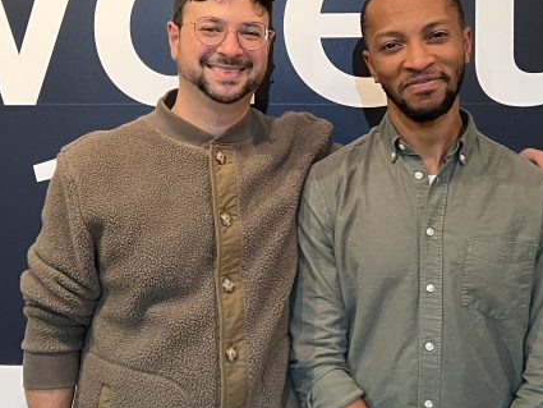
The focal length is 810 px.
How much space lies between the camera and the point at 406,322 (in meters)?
1.37

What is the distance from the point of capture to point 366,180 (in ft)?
4.61

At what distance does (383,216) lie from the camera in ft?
4.52

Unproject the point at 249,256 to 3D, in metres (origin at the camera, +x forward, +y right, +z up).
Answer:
(1.38, -0.04, -0.08)

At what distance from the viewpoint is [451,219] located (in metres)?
1.37

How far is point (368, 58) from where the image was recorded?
141cm

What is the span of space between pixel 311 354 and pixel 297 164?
32 cm

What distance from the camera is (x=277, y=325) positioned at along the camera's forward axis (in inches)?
55.1

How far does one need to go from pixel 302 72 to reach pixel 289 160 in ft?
1.33

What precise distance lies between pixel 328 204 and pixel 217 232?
194 mm

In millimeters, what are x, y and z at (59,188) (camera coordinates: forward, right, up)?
(1364, -365, 25)

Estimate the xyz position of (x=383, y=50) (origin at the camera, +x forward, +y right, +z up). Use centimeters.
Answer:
(135, 18, 26)

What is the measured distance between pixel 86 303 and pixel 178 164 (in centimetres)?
29

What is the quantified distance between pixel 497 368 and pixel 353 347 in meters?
0.23

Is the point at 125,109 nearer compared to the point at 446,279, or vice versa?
the point at 446,279

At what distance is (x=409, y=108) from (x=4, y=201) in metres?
0.98

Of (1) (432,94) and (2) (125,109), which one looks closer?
(1) (432,94)

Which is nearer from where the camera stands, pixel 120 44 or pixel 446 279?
pixel 446 279

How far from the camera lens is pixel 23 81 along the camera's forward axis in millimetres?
1765

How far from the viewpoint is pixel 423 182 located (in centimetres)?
139

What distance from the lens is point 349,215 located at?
54.4 inches
